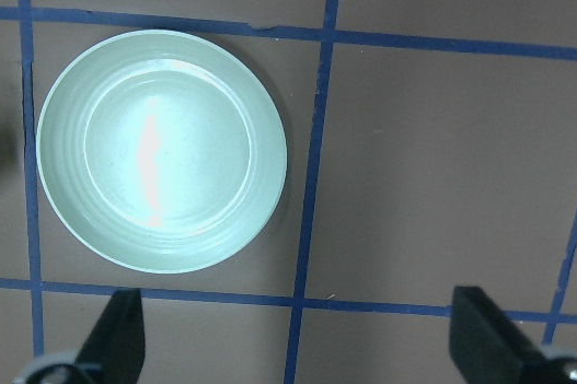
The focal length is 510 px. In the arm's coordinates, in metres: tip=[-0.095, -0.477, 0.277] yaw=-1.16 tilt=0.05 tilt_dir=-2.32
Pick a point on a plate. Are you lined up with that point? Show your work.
Plate: pixel (161, 148)
Going straight down, the gripper lands at: (273, 140)
Error right in the image: about -0.093 m
Error up in the image: about -0.008 m
Image right, in the arm's axes = (cos(yaw), sin(yaw)) = (cos(-1.16), sin(-1.16)) = (0.399, -0.917)
Image up, in the arm's axes = (-sin(yaw), cos(yaw)) = (0.917, 0.399)
Move = error right * image right + error up * image up = -0.093 * (0.399, -0.917) + (-0.008) * (0.917, 0.399) = (-0.044, 0.082) m
New position = tip + move = (-0.095, -0.477) + (-0.044, 0.082) = (-0.139, -0.395) m
Distance to move = sqrt((-0.044)^2 + 0.082^2) = 0.093 m
Lined up (within 0.02 m)? 0.093 >= 0.02, so no
